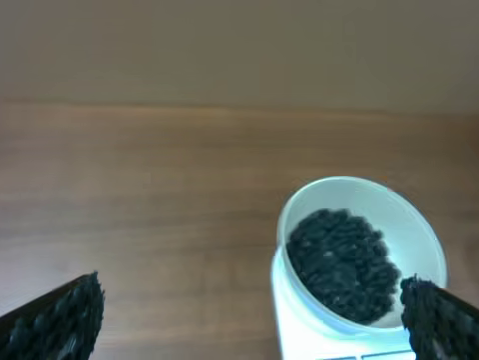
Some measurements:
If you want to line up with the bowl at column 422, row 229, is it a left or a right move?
Right.

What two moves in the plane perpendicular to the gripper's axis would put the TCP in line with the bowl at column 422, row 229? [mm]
Right 177 mm, down 130 mm.

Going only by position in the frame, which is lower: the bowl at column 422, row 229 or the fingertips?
The fingertips.

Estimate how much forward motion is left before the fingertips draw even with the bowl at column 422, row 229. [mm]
222 mm.

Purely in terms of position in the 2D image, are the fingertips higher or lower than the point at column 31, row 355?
Higher.

